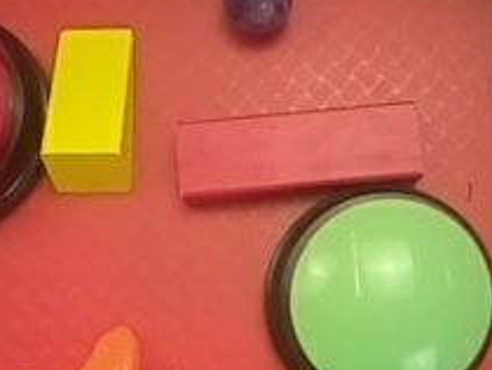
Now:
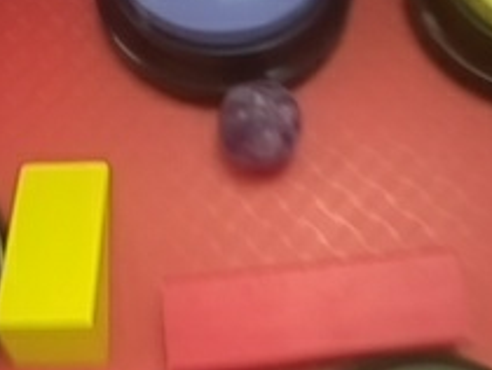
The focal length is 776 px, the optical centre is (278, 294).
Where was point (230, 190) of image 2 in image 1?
[233, 53]
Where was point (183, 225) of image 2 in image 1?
[194, 82]
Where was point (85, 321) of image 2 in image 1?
[115, 153]
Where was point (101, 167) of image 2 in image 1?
[127, 33]
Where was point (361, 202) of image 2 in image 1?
[341, 65]
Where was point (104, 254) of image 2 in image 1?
[129, 102]
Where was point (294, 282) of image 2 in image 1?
[282, 128]
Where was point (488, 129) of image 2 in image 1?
[449, 6]
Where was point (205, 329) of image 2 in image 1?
[210, 164]
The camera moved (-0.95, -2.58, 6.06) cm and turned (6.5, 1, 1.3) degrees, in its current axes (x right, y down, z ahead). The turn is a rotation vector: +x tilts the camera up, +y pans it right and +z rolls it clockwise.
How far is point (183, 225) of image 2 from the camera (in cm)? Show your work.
Same point in image 1: (194, 82)
Lens distortion: small
Corrected for the turn = (194, 82) rotated by (-6.5, -1, -1.3) degrees = (179, 176)
Shift in y = 176 - 225 = -49 px
Pixels from centre = 176 - 294 = -118 px
Depth = (focal length × move down - pixels from centre × move ahead) / shift = (776 × (-2.58) - (-118) × 6.06) / (-49) = (-2002.08 - (-715.08)) / (-49) = -1287 / (-49) = 26.3 cm
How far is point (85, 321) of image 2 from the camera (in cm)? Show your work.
Same point in image 1: (115, 153)
Lens distortion: small
Corrected for the turn = (115, 153) rotated by (-6.5, -1, -1.3) degrees = (101, 246)
Shift in y = 246 - 321 = -75 px
Pixels from centre = 246 - 294 = -48 px
Depth = (focal length × move down - pixels from centre × move ahead) / shift = (776 × (-2.58) - (-48) × 6.06) / (-75) = (-2002.08 - (-290.88)) / (-75) = -1711.2 / (-75) = 22.8 cm
